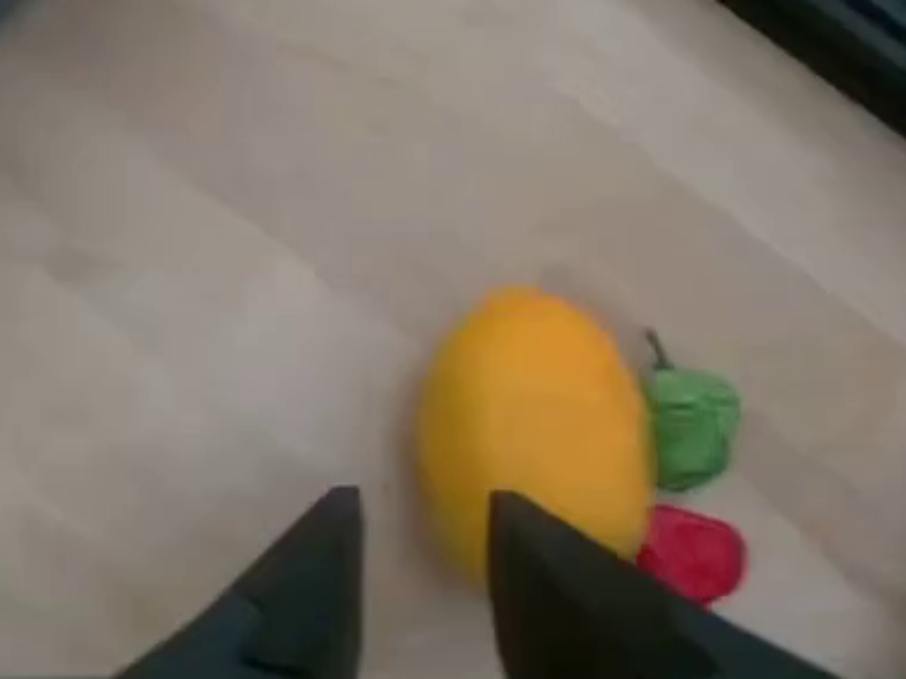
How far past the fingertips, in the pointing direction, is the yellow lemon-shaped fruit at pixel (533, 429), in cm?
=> 6.1 centimeters
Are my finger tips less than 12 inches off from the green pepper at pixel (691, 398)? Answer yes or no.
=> yes
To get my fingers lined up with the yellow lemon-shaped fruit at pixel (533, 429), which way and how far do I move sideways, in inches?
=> right 1.1 inches
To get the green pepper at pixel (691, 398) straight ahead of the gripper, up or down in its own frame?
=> down
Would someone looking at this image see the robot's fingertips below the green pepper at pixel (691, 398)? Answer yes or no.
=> yes
